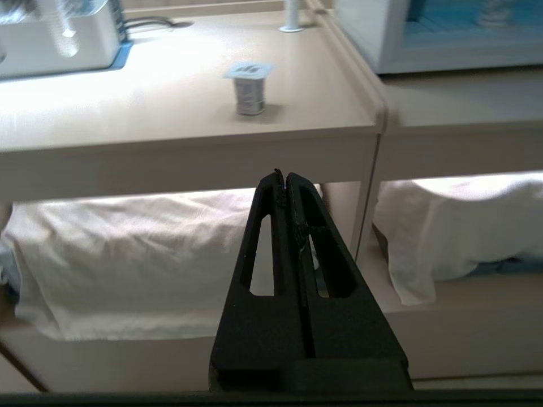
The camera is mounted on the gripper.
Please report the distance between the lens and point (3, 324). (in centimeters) About 83.9 cm
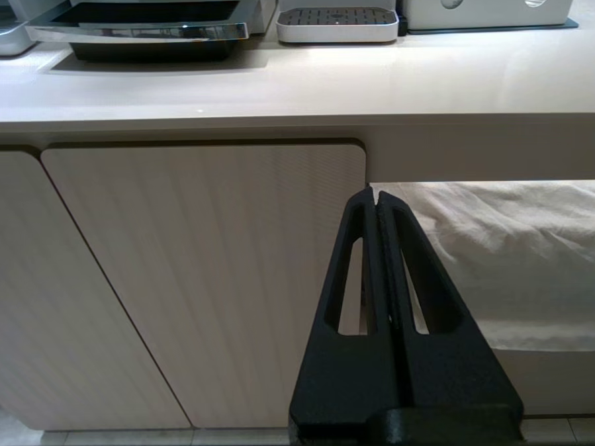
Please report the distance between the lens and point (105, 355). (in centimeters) About 89.2 cm
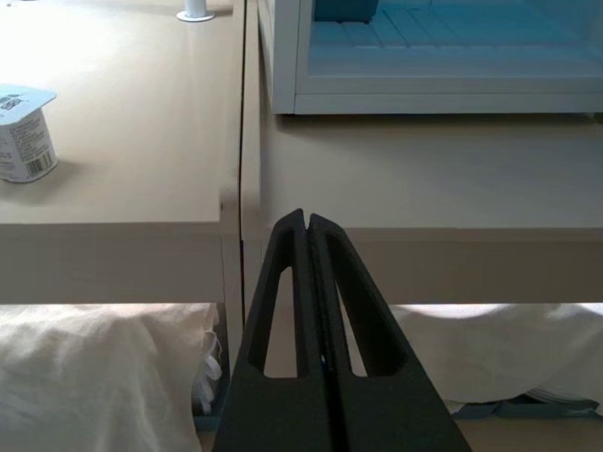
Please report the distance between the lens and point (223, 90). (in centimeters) About 54.8 cm
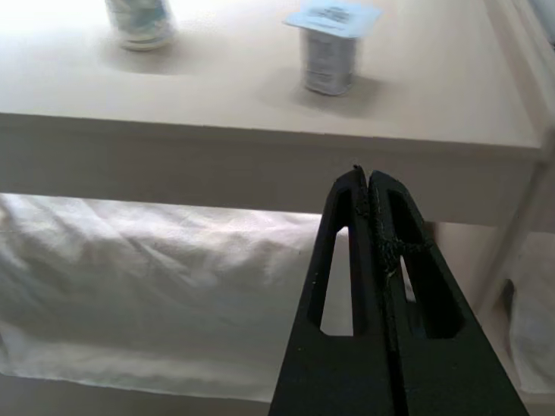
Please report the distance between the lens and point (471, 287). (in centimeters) About 53.2 cm
